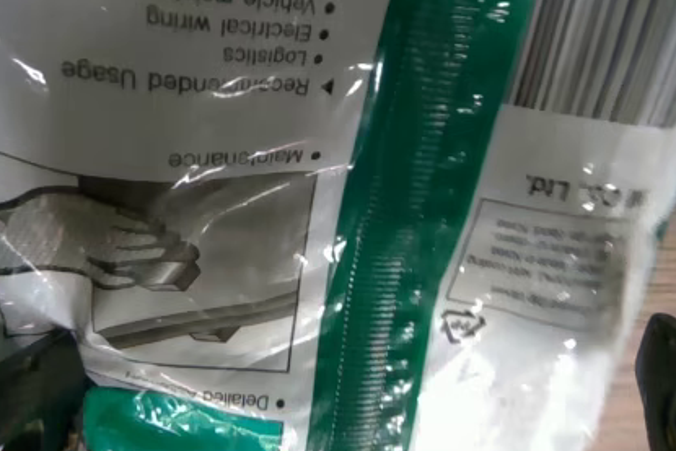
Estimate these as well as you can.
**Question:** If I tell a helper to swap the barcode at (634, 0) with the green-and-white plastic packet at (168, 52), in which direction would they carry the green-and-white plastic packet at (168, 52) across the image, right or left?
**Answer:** right

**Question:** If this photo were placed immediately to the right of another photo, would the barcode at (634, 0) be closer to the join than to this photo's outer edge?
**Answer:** no

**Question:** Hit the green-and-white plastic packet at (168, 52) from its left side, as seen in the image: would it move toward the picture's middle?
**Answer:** yes

